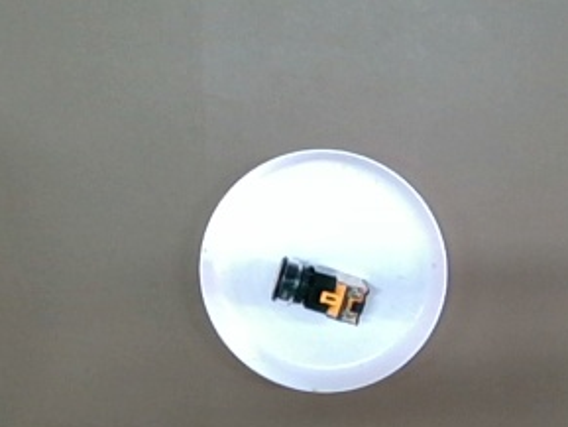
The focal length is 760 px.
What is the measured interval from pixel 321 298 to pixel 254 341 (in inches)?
2.97

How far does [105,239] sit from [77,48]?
0.141 meters

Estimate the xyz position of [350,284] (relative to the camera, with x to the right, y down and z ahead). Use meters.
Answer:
(0.050, 0.053, 0.562)

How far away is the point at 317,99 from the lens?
0.572 meters

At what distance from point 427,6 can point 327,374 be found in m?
0.284

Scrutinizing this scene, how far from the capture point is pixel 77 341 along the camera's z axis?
2.023 feet

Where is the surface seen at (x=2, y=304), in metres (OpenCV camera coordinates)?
(-0.218, 0.072, 0.621)

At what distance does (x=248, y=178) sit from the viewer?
568 millimetres

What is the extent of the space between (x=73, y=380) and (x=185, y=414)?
3.64 inches

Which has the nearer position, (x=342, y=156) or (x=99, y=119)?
(x=342, y=156)

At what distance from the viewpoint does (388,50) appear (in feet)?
1.844

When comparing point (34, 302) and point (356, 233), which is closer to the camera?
point (356, 233)

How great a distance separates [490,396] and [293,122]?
0.261 m

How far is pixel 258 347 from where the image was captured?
590 mm

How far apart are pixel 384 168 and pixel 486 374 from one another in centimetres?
18.2

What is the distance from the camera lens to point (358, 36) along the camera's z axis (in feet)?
1.849

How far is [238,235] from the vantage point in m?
0.586

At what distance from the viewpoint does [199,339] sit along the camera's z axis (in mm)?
604

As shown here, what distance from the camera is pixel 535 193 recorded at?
559mm

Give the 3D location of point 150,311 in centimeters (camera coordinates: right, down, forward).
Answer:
(-10.3, 7.8, 60.6)

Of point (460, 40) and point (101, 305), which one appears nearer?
point (460, 40)
